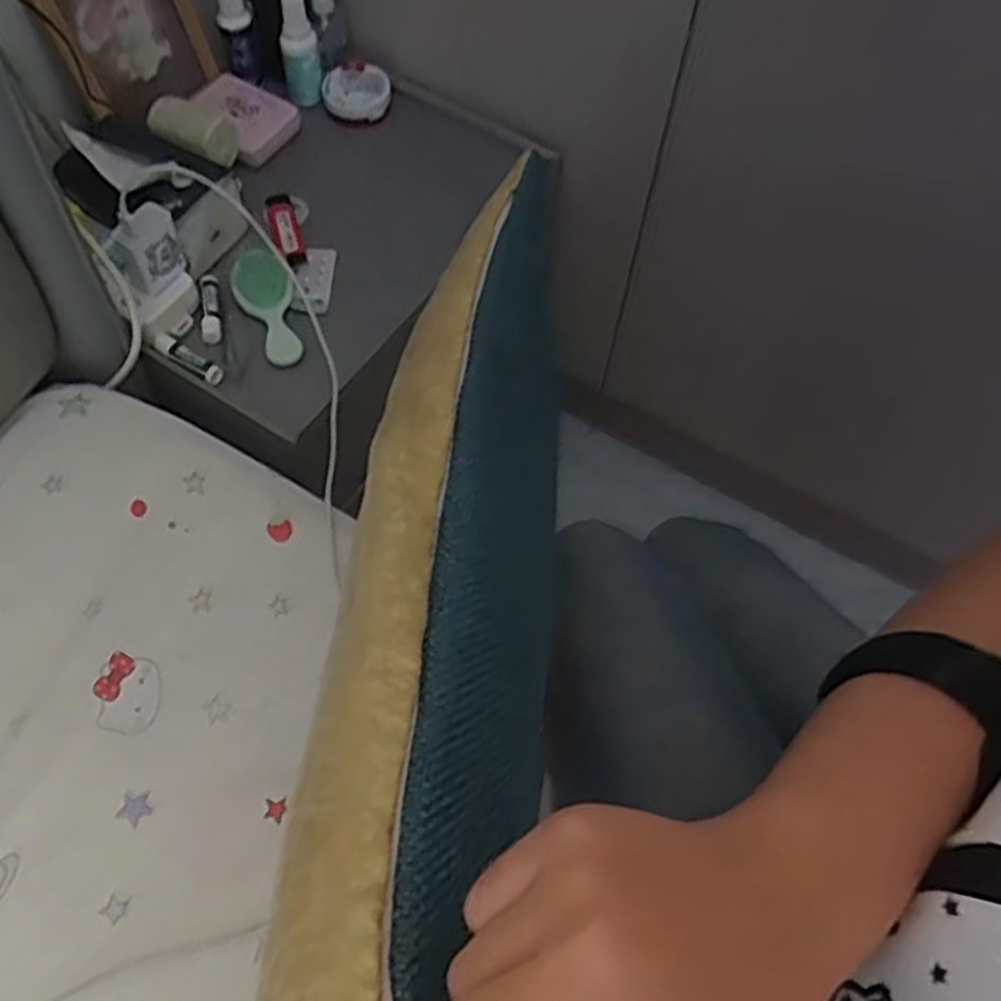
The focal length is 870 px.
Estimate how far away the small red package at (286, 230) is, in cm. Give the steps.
Endpoints: (277, 193), (294, 267)
Physical size ≈ 7.3 cm
Apparent size = sqrt((294 - 277)^2 + (267 - 193)^2) = 76 px
Depth = focal length * physical size / apparent size = 870 * 7.3 / 76 = 83.6 cm
